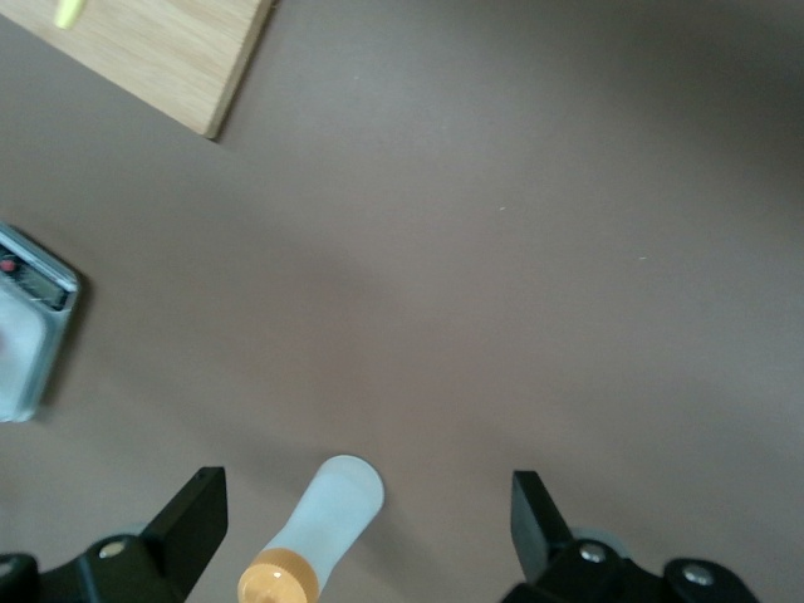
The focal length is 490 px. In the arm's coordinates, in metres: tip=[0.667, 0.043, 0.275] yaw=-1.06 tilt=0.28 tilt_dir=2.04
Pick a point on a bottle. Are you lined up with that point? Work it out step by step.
Bottle: at (344, 495)
Spot straight below the gripper: (477, 339)
Error right in the picture ≈ -0.106 m
Error up in the picture ≈ -0.132 m
Picture right, in the arm's axes = (cos(yaw), sin(yaw)) = (cos(-1.06), sin(-1.06)) = (0.489, -0.872)
Picture up, in the arm's axes = (-sin(yaw), cos(yaw)) = (0.872, 0.489)
Move = error right × picture right + error up × picture up = -0.106 × (0.489, -0.872) + (-0.132) × (0.872, 0.489) = (-0.167, 0.028) m
Goal = tip + move = (0.667, 0.043) + (-0.167, 0.028) = (0.500, 0.071) m
Length of the move = √((-0.167)² + 0.028²) = 0.169 m
Lined up (within 0.02 m)? 0.169 ≥ 0.02, so no
